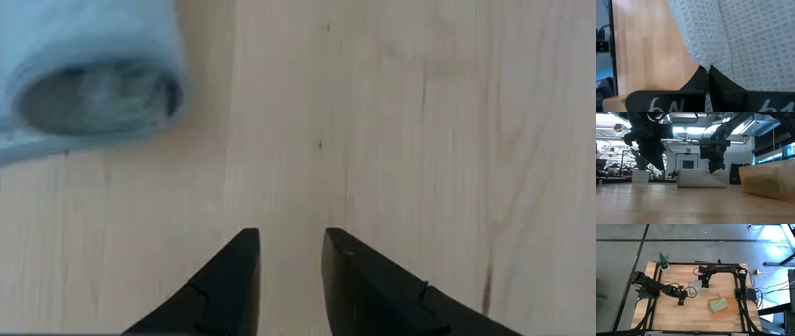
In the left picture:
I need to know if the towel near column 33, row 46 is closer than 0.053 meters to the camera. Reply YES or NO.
NO
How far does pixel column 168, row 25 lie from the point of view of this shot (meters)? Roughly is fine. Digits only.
0.14
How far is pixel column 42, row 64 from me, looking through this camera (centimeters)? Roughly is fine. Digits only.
13
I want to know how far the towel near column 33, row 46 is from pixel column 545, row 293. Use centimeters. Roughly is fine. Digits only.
19
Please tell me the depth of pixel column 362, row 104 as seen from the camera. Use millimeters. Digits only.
173
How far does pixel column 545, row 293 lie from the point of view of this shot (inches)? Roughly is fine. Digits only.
6
